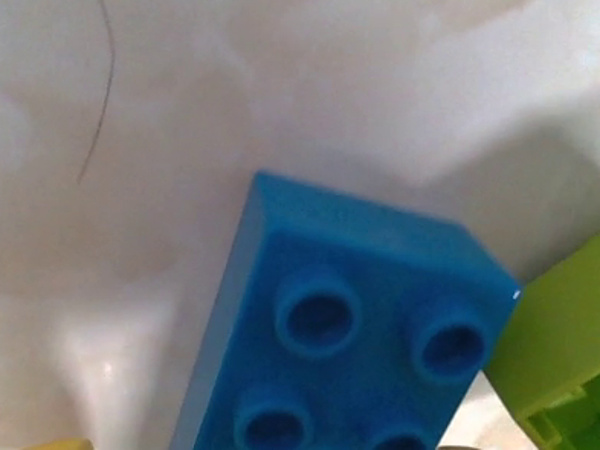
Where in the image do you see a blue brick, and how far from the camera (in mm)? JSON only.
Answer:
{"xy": [324, 401], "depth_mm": 73}

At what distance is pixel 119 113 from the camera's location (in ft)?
0.248

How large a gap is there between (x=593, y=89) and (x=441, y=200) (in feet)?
0.079

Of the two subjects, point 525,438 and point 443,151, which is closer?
point 443,151

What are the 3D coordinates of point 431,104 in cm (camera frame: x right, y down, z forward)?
(1.7, -1.6, 8.1)

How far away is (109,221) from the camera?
0.266ft

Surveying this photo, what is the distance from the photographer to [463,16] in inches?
3.03

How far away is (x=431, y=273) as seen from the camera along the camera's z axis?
0.225 feet

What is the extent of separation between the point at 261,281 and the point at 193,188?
21 millimetres

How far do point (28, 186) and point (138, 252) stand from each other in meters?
0.017

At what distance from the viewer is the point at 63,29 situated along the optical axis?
71 mm

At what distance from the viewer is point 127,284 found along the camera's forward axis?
0.085m

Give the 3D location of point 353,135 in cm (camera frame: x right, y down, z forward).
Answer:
(0.7, -1.2, 8.1)

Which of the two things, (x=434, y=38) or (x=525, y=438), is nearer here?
(x=434, y=38)

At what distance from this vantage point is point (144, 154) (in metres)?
0.078

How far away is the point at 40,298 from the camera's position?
8.4 centimetres

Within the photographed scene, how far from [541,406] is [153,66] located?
67mm

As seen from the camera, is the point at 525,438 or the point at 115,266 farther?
the point at 525,438
